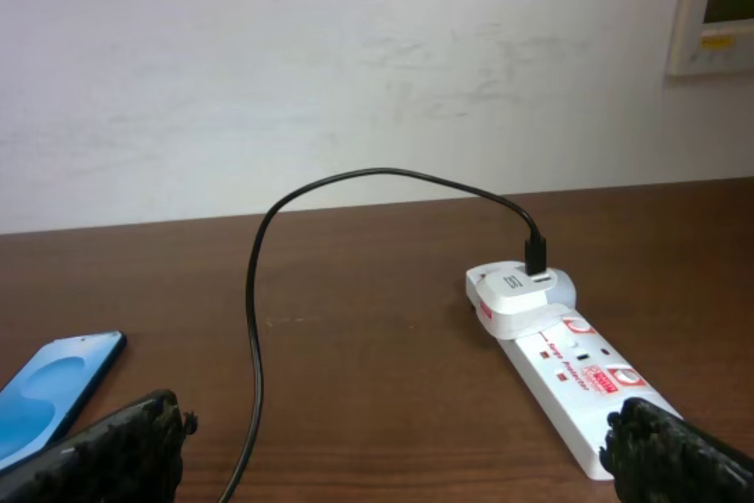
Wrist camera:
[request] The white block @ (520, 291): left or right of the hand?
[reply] right
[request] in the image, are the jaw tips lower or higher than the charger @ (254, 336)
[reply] lower
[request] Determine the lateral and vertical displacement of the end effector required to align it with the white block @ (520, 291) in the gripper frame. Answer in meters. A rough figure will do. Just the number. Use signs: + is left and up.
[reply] [-0.08, -0.09]
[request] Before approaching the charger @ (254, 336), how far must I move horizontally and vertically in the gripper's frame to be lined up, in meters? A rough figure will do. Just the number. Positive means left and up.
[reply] [0.13, -0.16]
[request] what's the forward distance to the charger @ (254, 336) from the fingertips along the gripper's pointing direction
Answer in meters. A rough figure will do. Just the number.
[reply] 0.25
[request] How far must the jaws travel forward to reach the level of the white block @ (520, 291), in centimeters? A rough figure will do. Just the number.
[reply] 21
